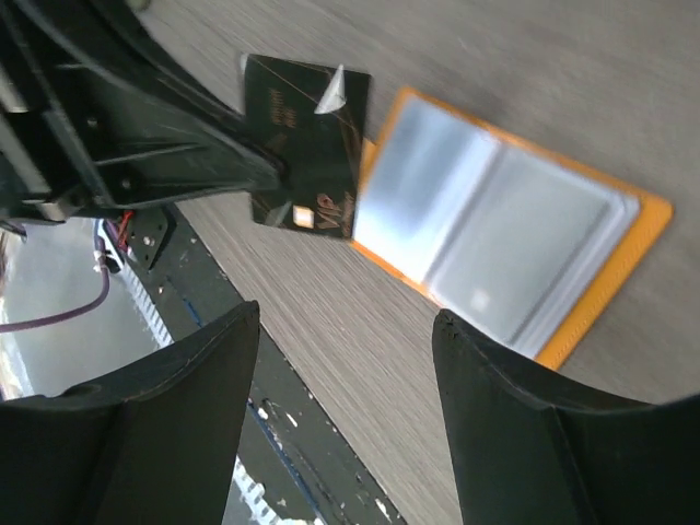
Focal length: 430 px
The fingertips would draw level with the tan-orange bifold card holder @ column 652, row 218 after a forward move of 2.2 in.
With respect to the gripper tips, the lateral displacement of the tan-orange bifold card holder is 5.4 in right.
